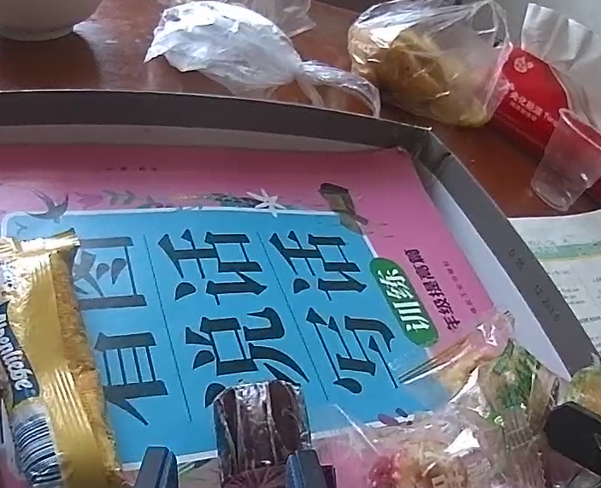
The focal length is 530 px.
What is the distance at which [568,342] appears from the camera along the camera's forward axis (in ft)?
0.761

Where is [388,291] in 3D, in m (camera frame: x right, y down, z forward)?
(0.041, 0.021, 0.241)

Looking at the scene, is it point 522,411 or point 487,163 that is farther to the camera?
point 487,163

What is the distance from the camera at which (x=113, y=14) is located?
1.413ft

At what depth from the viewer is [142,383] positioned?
6.38 inches

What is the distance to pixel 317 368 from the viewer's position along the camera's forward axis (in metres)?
0.192

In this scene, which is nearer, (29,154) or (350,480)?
(350,480)

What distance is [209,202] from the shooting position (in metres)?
0.241

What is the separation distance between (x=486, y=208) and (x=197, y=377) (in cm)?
19.2

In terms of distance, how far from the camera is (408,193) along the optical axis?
0.980 ft

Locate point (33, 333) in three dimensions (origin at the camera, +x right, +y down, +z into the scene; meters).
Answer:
(-0.076, 0.024, 0.136)

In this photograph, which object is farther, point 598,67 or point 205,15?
point 598,67

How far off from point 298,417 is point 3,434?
84mm

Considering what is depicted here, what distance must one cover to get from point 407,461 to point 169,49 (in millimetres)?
295

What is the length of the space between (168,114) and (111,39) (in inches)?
7.36

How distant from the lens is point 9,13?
0.314 metres

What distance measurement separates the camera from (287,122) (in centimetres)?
28.5
